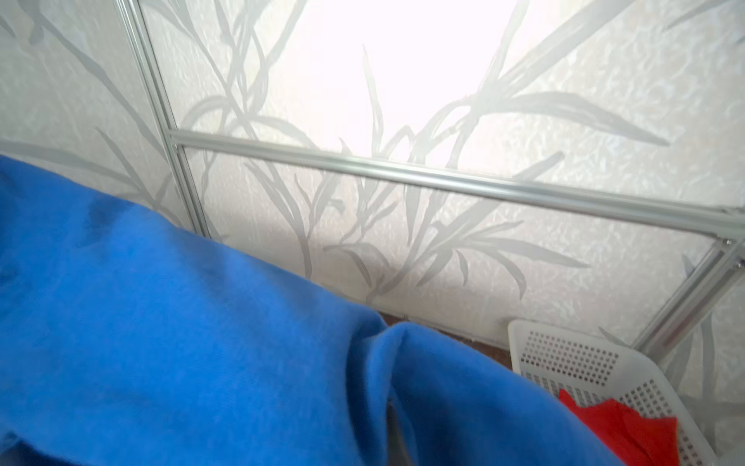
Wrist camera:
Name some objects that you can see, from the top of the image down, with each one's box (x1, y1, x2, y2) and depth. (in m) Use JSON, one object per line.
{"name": "white plastic basket", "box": [508, 320, 716, 466], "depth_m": 0.560}
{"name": "red cloth", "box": [560, 390, 679, 466], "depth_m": 0.461}

